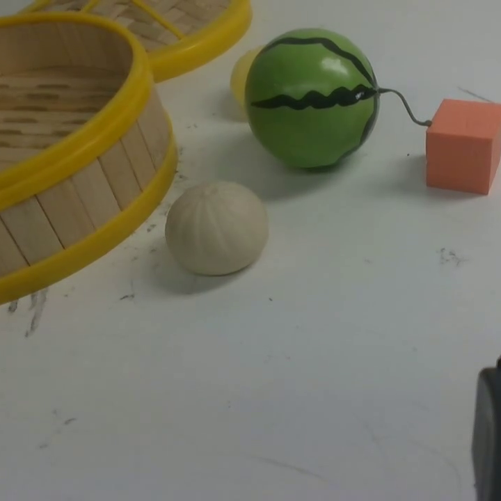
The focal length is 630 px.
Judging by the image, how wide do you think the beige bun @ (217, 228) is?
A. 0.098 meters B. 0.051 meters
B. 0.051 meters
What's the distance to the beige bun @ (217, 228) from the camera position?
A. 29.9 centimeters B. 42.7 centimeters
A. 29.9 centimeters
